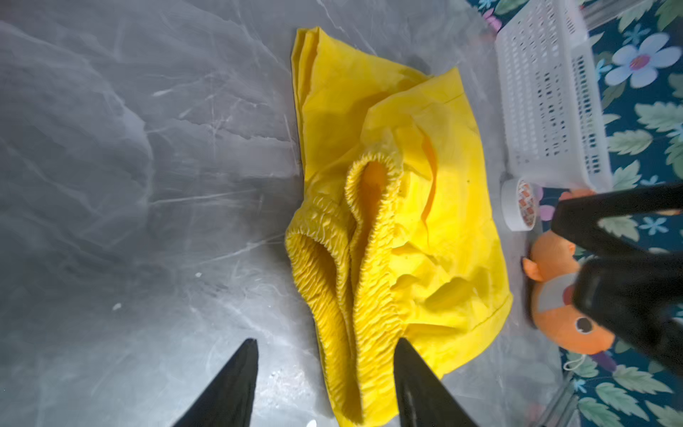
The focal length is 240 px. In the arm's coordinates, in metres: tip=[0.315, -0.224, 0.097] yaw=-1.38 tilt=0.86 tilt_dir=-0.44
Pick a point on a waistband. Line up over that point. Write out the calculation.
Waistband: pixel (373, 258)
Going straight down, the gripper lands at: (253, 316)
Gap right in the picture ~ 0.049 m
Gap up in the picture ~ 0.035 m
Picture right, in the arm's axes = (cos(yaw), sin(yaw)) = (cos(-1.38), sin(-1.38)) = (0.190, -0.982)
Picture up, in the arm's axes = (-sin(yaw), cos(yaw)) = (0.982, 0.190)
Move = gap right * picture right + gap up * picture up = 0.049 * (0.190, -0.982) + 0.035 * (0.982, 0.190) = (0.044, -0.041) m
Target = tip + move = (0.315, -0.224) + (0.044, -0.041) = (0.359, -0.265) m
Length of the move = sqrt(0.044**2 + (-0.041)**2) = 0.060 m
Already lined up (within 0.02 m)? 0.060 >= 0.02, so no
